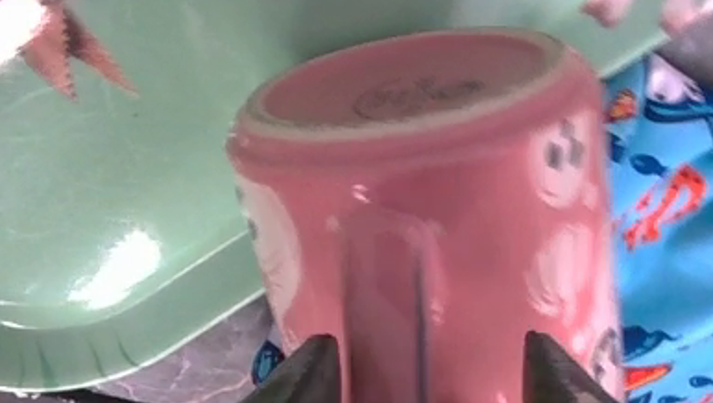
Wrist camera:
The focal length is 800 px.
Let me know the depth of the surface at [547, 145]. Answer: About 0.150 meters.
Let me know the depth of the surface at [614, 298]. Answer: About 0.174 meters.
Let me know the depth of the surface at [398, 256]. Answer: About 0.144 meters.
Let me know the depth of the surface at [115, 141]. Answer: About 0.219 meters.
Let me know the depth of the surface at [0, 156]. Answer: About 0.212 meters.
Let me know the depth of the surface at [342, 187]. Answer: About 0.149 meters.
